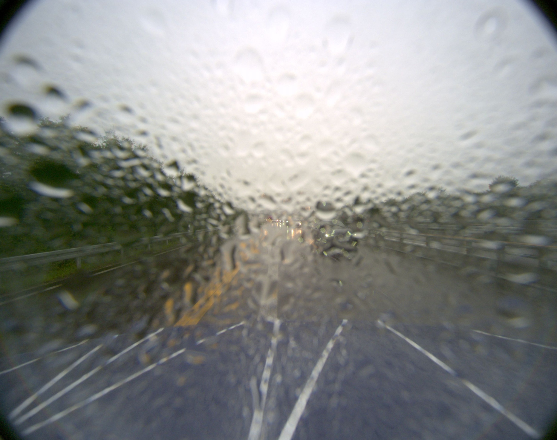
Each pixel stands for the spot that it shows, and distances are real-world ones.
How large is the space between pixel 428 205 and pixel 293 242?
54.1 m

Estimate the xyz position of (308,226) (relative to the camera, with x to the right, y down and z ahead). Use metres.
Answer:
(4.97, 0.69, 33.54)

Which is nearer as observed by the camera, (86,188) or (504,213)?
(86,188)

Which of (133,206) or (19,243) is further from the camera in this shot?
(133,206)

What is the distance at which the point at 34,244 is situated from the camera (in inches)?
317

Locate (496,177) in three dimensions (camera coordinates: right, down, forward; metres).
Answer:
(39.47, -8.03, 35.66)

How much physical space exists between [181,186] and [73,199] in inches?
466

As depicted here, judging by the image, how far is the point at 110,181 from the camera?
13.0 meters

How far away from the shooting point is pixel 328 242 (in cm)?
1022

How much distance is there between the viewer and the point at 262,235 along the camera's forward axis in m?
20.8

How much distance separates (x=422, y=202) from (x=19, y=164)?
6488cm

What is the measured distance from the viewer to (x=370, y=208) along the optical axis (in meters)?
78.0

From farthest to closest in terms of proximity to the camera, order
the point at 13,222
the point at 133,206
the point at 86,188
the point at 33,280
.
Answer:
1. the point at 133,206
2. the point at 86,188
3. the point at 13,222
4. the point at 33,280

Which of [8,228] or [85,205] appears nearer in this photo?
[8,228]

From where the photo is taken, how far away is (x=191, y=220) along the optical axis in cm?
2557

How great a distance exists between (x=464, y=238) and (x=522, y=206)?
96.1ft

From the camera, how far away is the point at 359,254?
28.4ft

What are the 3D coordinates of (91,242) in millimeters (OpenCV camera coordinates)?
(-9858, 1075, 10268)

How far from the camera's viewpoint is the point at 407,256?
7.95 metres

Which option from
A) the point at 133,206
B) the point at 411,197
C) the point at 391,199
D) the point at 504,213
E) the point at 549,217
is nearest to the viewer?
the point at 133,206

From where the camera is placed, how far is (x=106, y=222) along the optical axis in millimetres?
13599

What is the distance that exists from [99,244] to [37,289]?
20.9 ft

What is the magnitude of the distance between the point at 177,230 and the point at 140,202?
5.86 meters
